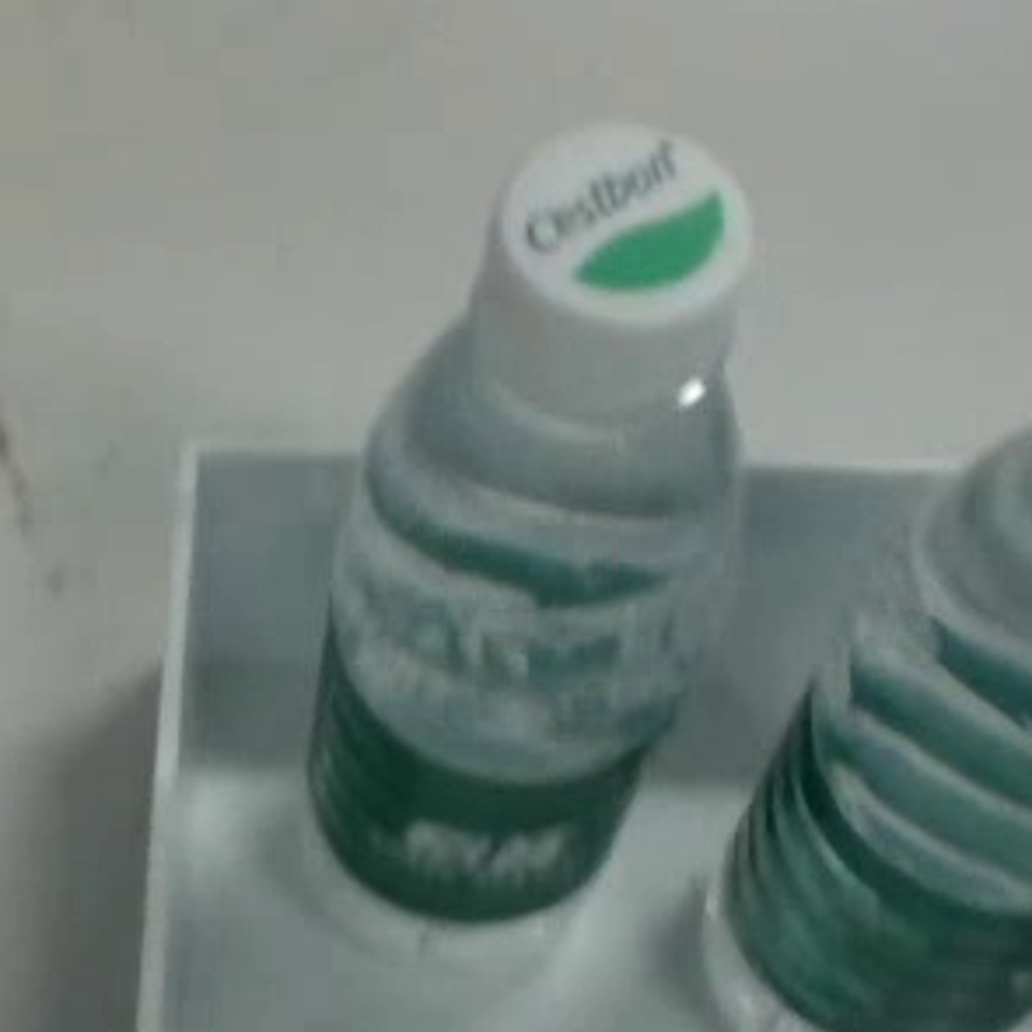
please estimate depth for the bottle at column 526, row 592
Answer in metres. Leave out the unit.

0.313

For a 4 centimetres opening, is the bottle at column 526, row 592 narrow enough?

no

